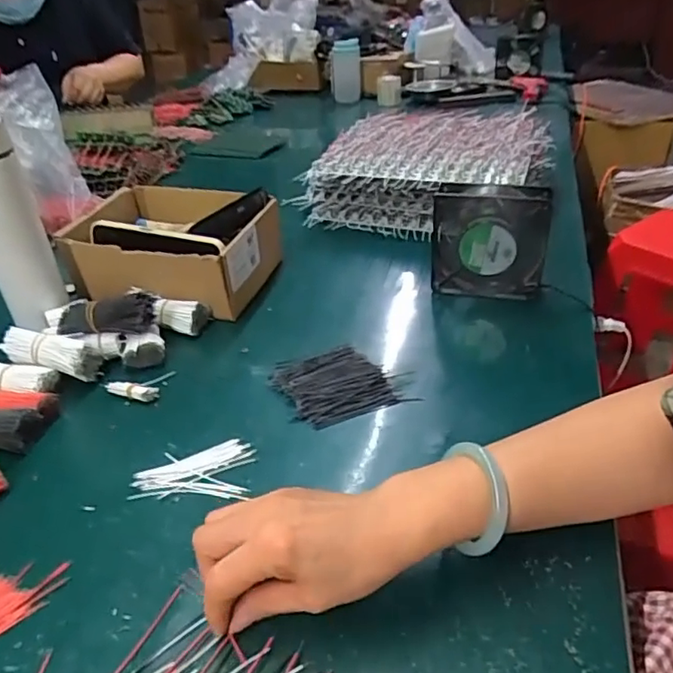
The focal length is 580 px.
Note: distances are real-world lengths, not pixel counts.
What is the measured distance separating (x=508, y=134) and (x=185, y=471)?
2.232 feet

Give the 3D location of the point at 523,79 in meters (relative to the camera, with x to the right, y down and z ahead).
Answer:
(0.486, -0.669, 1.528)

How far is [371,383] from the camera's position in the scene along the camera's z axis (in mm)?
539

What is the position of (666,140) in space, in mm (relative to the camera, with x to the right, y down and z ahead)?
(1004, -595, 1783)

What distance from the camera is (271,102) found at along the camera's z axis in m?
1.556

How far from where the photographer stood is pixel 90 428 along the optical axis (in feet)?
1.696

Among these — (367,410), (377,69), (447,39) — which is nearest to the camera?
(367,410)

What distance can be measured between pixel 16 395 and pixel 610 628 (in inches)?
19.47

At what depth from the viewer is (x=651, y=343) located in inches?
67.27

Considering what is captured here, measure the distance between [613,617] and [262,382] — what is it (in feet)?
1.116

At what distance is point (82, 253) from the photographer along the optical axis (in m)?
0.652

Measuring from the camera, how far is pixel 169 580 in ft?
1.268

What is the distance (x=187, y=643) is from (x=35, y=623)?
0.104m

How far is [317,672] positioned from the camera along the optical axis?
0.328m

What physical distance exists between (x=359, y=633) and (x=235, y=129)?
130.1 centimetres

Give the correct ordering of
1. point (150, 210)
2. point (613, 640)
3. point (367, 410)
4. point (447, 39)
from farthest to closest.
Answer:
point (447, 39), point (150, 210), point (367, 410), point (613, 640)

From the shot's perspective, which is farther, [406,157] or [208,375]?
[406,157]

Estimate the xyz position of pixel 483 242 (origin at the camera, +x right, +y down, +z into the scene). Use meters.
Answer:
(0.158, -0.101, 0.629)

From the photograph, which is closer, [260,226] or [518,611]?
[518,611]

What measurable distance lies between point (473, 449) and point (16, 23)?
1.316 meters

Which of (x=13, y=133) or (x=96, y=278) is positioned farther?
(x=13, y=133)

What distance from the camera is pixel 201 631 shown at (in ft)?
1.153

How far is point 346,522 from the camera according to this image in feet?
1.085
